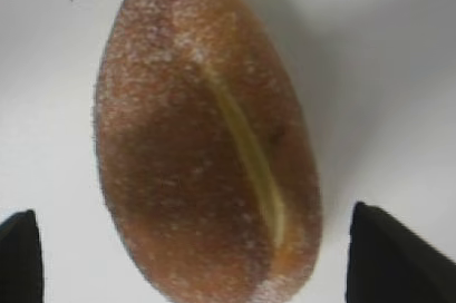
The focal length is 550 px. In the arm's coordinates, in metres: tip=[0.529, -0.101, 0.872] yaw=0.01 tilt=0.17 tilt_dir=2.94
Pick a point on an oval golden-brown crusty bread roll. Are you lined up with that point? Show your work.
Oval golden-brown crusty bread roll: pixel (210, 179)
Where the gripper would land: (204, 202)
Error right in the image ≈ 0.001 m
Error up in the image ≈ 0.006 m
Image right, in the arm's axes = (cos(yaw), sin(yaw)) = (cos(0.01), sin(0.01)) = (1.000, 0.010)
Image up, in the arm's axes = (-sin(yaw), cos(yaw)) = (-0.010, 1.000)
Move = error right · image right + error up · image up = 0.001 · (1.000, 0.010) + 0.006 · (-0.010, 1.000) = (0.001, 0.006) m
Target = tip + move = (0.529, -0.101) + (0.001, 0.006) = (0.530, -0.095) m
Distance to move = √(0.001² + 0.006²) = 0.006 m
Lined up (within 0.02 m)? 0.006 < 0.02, so yes
